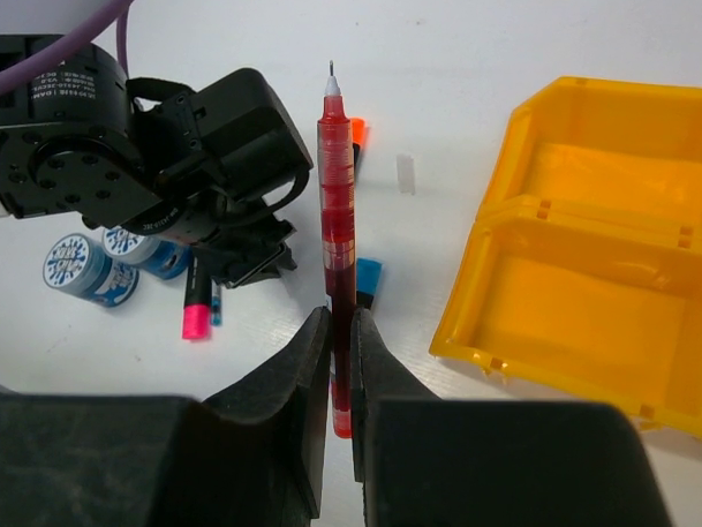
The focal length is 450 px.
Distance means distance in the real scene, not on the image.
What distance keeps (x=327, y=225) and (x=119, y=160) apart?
0.140m

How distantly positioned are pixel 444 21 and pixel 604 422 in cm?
57.3

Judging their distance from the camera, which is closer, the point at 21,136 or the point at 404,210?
the point at 21,136

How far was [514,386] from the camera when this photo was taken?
0.358 metres

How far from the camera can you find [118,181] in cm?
22.0

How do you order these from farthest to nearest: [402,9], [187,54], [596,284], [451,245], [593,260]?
[187,54] → [402,9] → [451,245] → [596,284] → [593,260]

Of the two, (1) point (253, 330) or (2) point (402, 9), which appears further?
(2) point (402, 9)

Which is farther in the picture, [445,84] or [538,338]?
[445,84]

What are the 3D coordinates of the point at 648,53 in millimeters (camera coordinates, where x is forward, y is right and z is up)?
(422, 285, 201)

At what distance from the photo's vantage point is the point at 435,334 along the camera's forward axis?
359mm

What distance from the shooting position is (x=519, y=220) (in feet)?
1.077

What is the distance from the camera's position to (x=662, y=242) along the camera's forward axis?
28.7cm

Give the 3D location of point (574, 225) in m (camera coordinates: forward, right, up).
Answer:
(0.309, 0.155, 0.026)

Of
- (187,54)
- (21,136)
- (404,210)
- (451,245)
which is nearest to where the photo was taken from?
(21,136)

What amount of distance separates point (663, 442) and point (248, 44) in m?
0.634

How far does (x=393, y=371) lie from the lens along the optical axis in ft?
0.296

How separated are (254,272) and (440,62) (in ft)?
1.039

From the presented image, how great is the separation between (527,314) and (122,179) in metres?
0.309

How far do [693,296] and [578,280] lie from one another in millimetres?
78

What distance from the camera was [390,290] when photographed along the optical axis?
0.421 metres

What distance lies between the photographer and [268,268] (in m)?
0.396

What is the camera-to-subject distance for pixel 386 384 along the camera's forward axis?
0.084 m

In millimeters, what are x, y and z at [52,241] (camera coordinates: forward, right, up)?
(599, -394, 29)
